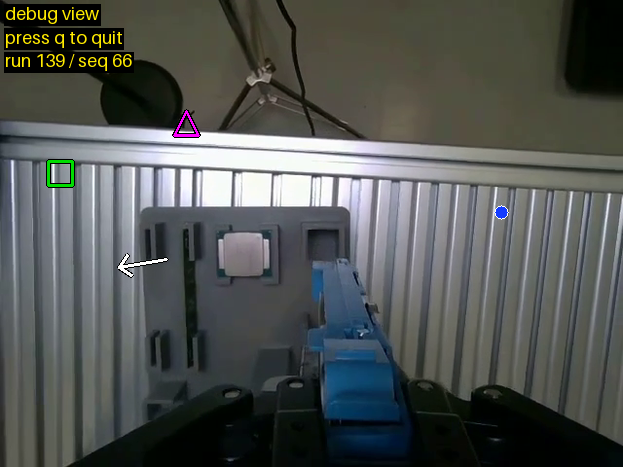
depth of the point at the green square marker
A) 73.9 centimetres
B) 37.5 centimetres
B) 37.5 centimetres
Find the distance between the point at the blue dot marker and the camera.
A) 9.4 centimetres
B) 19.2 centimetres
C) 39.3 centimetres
C) 39.3 centimetres
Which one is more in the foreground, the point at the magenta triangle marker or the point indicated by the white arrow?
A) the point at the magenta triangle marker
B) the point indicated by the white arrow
B) the point indicated by the white arrow
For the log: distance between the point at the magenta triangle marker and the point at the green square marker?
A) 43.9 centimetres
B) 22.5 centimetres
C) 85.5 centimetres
C) 85.5 centimetres
